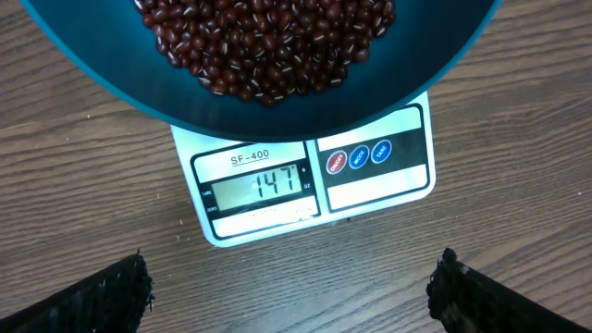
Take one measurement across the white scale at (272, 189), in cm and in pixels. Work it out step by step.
Real span ≈ 15.3 cm
Edges: (189, 188), (433, 155)
Span in the image = √((433 − 189)² + (188 − 155)²) = 246 px
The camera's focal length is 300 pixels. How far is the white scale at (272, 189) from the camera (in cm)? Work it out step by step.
Distance from the camera = focal length × real span ÷ span in the image = 300 × 15.3 ÷ 246 = 18.7 cm
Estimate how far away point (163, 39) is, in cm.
13.8
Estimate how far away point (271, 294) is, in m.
0.209
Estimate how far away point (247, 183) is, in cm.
18.2
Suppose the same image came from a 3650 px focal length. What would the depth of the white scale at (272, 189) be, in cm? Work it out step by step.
Distance from the camera = focal length × real span ÷ span in the image = 3650 × 15.3 ÷ 246 = 227.0 cm
